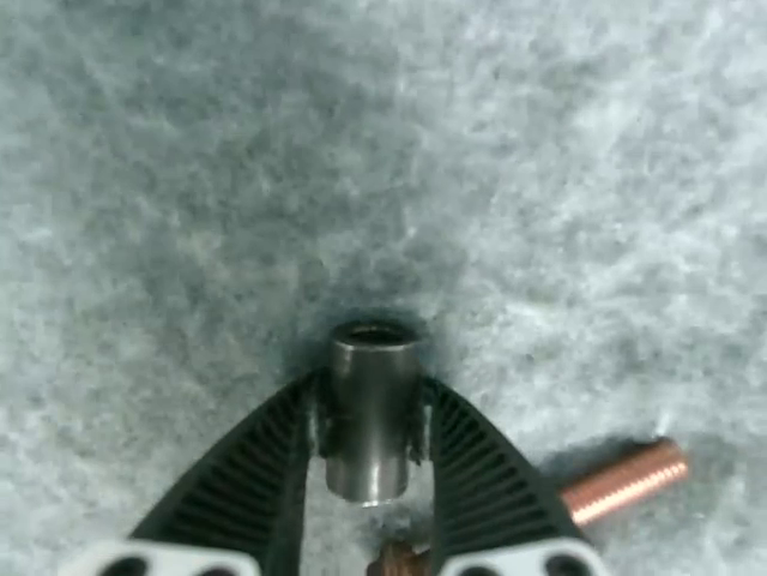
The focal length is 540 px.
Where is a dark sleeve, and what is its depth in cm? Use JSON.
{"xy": [373, 420], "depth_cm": 10.8}
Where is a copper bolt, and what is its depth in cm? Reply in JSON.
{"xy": [623, 481], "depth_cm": 12.0}
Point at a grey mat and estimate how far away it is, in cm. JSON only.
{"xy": [181, 180], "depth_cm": 11.1}
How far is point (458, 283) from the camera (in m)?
0.113
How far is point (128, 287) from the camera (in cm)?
11.9
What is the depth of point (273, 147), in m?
0.108
